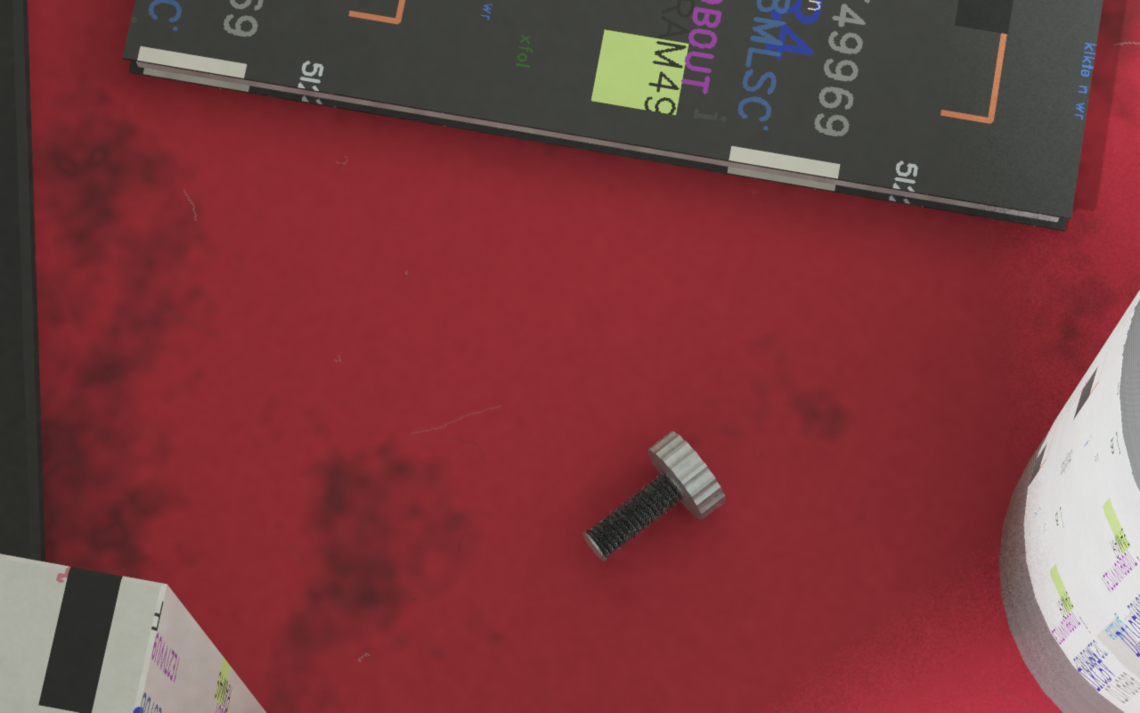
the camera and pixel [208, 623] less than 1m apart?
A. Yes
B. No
A.
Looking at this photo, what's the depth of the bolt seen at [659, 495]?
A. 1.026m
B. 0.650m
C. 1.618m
B.
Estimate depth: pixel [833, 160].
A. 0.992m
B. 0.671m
B.
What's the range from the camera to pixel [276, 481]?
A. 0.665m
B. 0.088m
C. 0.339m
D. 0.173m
A.
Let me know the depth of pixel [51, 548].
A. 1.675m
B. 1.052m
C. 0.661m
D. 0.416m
C.
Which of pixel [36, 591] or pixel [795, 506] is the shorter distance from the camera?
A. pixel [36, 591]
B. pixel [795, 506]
A.
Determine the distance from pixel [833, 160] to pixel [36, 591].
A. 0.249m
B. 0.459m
A.
